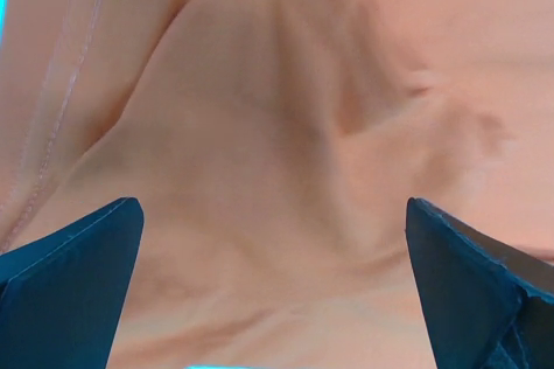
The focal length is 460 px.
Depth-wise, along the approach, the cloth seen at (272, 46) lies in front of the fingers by 5.5 centimeters.
